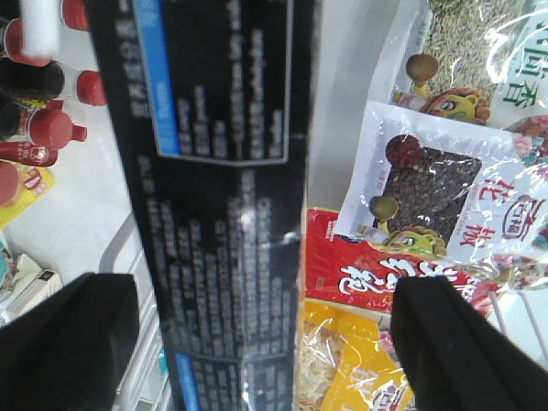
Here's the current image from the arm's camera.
1. Where along the depth axis is the surface at (419,311), counting from the camera?
[1] 9.5 centimeters [2] 16.0 centimeters
[1] 9.5 centimeters
2. Compute the depth of the surface at (461,81) in camera coordinates.
[1] 18.0 centimeters [2] 119.6 centimeters [3] 33.9 centimeters [4] 63.7 centimeters
[3] 33.9 centimeters
3. Using depth, how far is the surface at (482,319) from the surface at (48,121)?
[1] 56.5 centimeters [2] 35.0 centimeters
[2] 35.0 centimeters
4. At what distance from the camera does the surface at (60,160) appear?
[1] 30.4 centimeters [2] 56.7 centimeters
[2] 56.7 centimeters
5. How far off is the surface at (482,319) from whoever took this picture?
[1] 4.9 centimeters [2] 9.3 centimeters
[2] 9.3 centimeters
6. Please tell me the depth of the surface at (297,210) as seen from the camera.
[1] 9.0 centimeters [2] 4.6 centimeters
[1] 9.0 centimeters
